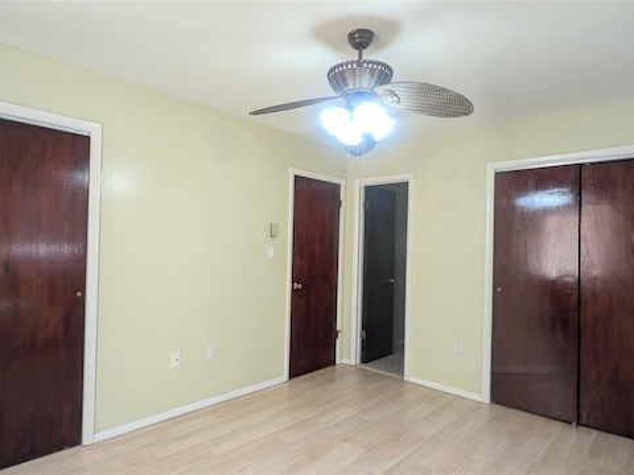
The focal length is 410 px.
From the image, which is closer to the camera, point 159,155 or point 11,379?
point 11,379

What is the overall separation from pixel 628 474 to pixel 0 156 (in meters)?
4.05

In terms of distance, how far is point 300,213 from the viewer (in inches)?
157

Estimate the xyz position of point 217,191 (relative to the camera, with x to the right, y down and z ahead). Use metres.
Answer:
(-0.81, -0.37, 3.26)

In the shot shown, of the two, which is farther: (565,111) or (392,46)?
(565,111)

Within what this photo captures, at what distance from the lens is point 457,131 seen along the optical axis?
379 cm

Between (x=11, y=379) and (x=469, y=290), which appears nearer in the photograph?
(x=11, y=379)

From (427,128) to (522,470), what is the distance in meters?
2.66

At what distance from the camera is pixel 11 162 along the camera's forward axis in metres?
2.23

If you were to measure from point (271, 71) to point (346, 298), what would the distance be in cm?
268

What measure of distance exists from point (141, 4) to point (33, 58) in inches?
39.2

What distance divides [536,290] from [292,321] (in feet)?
6.92

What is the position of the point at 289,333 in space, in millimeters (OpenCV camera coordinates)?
(-266, 920, 3935)

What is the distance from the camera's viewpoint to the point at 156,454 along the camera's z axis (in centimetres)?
246

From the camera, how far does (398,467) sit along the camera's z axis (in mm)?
2472

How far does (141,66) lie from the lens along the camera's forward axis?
244 centimetres

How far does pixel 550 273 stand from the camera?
3.32 metres

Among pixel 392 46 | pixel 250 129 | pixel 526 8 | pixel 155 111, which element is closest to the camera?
pixel 526 8

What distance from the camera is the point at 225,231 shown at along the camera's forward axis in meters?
3.34

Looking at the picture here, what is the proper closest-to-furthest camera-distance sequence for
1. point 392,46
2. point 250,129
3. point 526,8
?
point 526,8, point 392,46, point 250,129

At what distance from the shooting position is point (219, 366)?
10.8 feet

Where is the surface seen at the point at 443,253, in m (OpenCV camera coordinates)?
(1.15, 0.15, 3.85)

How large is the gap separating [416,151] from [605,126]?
147 centimetres
